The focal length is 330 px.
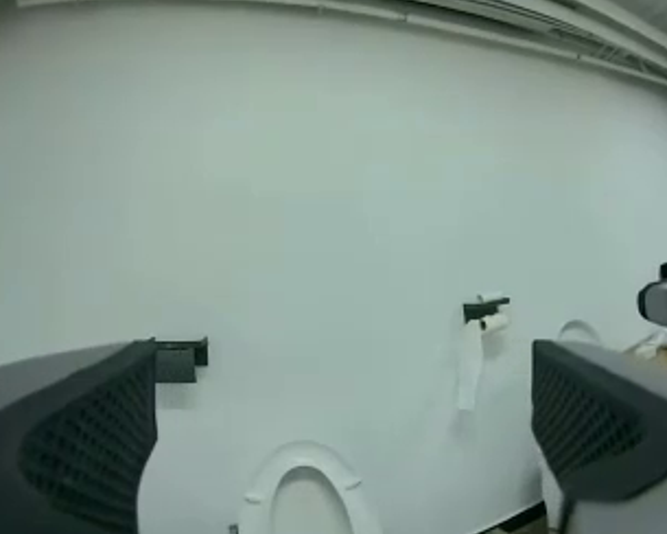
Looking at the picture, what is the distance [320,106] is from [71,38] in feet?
3.99

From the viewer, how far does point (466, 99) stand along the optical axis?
1400 mm

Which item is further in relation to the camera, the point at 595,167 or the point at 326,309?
the point at 595,167

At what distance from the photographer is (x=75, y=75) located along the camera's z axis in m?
1.04

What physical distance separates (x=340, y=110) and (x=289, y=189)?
0.41 m

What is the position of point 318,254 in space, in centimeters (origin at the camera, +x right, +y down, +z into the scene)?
(-5.5, -4.2, 118.4)

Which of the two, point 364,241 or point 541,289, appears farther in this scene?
point 541,289

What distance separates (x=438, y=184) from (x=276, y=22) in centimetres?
105.9

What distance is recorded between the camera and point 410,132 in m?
1.31

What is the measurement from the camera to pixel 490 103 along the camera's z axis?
4.694ft

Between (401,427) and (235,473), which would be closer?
(235,473)

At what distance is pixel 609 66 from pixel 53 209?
328.8 centimetres

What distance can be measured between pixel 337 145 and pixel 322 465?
108.4 cm

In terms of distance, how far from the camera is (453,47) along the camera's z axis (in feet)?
4.68

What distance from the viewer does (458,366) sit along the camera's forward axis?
1251 millimetres

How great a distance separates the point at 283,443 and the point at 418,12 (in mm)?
2012

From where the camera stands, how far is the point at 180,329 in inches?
42.12

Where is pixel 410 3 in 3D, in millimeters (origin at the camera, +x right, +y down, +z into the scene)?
(399, -1379, 1349)

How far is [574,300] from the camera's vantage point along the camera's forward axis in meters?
1.41

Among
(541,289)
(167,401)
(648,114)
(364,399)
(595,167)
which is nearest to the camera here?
(167,401)

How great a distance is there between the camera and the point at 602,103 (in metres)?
1.67

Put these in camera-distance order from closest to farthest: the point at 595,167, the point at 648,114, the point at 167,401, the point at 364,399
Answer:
the point at 167,401 → the point at 364,399 → the point at 595,167 → the point at 648,114

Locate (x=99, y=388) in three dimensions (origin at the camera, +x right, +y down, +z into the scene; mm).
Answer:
(-50, 28, 64)
